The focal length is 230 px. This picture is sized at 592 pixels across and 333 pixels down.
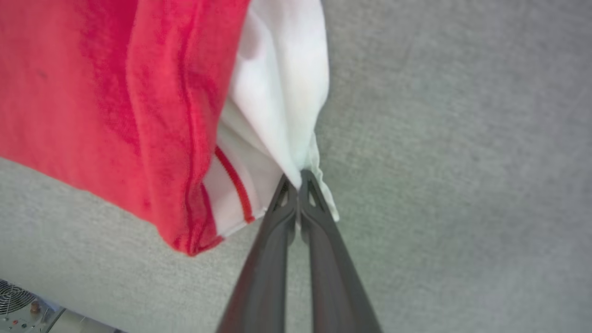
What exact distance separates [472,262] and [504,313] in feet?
0.19

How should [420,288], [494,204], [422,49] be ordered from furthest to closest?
1. [420,288]
2. [494,204]
3. [422,49]

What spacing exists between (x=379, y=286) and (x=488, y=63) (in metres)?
0.12

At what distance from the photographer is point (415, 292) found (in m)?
0.13

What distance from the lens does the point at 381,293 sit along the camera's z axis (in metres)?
0.13

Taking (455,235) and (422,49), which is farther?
(455,235)

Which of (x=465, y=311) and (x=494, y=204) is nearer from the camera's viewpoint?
(x=494, y=204)

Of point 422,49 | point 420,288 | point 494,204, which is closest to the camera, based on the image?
point 422,49

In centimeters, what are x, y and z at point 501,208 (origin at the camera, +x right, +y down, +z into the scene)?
(10.5, 2.2, 11.0)

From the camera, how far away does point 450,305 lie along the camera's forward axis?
0.13m

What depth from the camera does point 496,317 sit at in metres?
0.14

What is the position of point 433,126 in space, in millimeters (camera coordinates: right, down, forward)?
(60, -17, 96)

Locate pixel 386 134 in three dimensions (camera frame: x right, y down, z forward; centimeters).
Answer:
(4.0, -1.3, 9.7)

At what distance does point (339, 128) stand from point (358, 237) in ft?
0.19

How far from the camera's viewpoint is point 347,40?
86 millimetres

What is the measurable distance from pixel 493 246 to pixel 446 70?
99 mm

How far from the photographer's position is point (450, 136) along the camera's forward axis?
3.83 inches

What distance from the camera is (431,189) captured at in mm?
106

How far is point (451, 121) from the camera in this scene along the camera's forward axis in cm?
9.5

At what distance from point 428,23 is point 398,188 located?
0.07 m

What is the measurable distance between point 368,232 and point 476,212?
0.06 m

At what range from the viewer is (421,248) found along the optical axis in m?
0.12

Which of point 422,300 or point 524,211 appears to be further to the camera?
point 422,300
